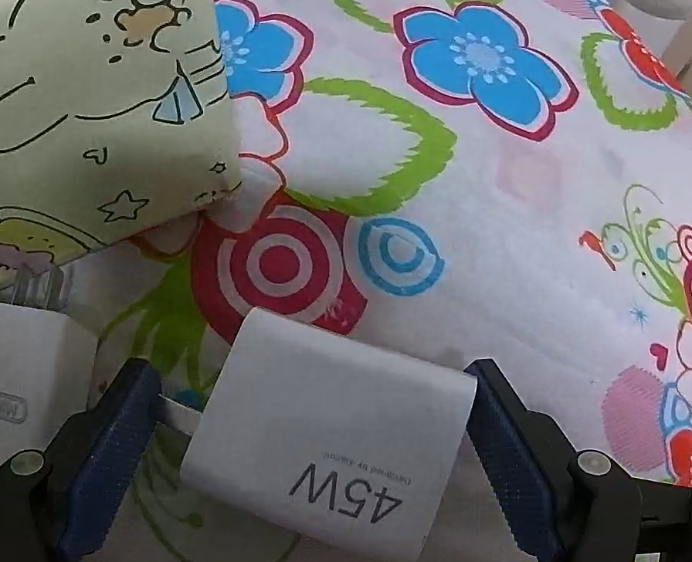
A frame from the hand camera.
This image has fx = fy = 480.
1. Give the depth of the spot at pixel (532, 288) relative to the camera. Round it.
Approx. 15 cm.
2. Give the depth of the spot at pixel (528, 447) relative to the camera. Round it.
Approx. 8 cm.
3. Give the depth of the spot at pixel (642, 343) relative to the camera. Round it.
Approx. 14 cm.
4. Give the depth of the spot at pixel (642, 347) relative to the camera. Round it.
Approx. 14 cm.
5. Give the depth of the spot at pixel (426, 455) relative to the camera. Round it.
Approx. 10 cm.
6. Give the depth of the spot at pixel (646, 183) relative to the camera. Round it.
Approx. 17 cm.
